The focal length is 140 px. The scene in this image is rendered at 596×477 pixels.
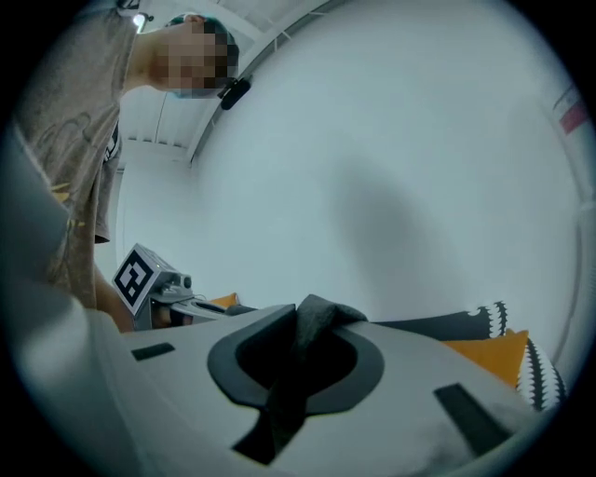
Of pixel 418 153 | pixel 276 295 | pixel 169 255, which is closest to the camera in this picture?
pixel 418 153

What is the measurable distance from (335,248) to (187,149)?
2.664m

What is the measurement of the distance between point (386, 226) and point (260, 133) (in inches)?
37.12

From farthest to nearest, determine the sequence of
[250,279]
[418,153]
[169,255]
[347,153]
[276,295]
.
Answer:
[169,255] → [250,279] → [276,295] → [347,153] → [418,153]

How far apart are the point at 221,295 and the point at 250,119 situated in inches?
64.44

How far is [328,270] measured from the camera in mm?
570

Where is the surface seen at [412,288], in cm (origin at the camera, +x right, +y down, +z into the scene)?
(37.2, 16.7, 37.5)

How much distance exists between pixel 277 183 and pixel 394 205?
56.0 cm

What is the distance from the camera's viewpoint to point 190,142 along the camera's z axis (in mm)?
1582

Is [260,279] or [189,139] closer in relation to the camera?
[260,279]

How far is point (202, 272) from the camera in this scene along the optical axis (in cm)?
161.1

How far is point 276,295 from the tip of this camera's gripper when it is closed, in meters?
0.742

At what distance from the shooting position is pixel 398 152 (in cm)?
37.2

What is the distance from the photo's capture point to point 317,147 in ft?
1.847

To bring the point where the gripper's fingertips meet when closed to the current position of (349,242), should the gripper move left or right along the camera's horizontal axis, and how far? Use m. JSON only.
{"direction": "right", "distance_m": 0.197}

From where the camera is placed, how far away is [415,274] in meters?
0.369

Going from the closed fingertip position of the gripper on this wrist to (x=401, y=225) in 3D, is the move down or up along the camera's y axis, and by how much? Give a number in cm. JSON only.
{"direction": "up", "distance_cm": 9.0}

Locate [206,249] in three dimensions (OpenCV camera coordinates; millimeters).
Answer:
(-1081, 136, 1471)

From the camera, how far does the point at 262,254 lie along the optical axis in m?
0.835

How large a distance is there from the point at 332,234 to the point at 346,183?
0.206 m

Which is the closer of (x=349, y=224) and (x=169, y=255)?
(x=349, y=224)

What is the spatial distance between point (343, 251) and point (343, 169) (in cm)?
31.9

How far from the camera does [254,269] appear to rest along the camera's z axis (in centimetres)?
89.5

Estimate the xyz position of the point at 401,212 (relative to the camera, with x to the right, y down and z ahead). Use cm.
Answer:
(33.1, -7.9, 39.0)

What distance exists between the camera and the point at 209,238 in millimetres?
1393

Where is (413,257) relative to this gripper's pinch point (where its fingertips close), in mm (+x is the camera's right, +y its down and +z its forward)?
(370, 11, 268)
